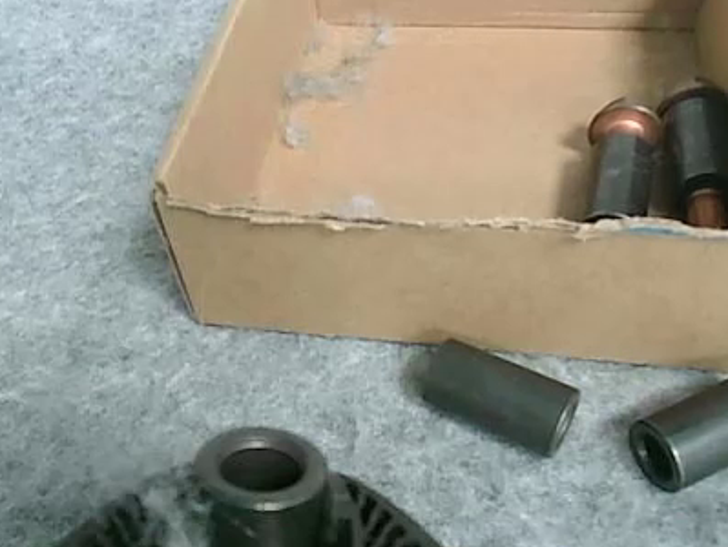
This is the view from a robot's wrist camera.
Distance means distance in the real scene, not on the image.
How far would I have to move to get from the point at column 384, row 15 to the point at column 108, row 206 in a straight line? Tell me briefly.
It's about 0.130 meters.

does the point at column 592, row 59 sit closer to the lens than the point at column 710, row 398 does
No.

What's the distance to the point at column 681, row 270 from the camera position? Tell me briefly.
Looks like 0.187 meters.

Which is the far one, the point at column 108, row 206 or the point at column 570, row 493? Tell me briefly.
The point at column 108, row 206, I'd say.

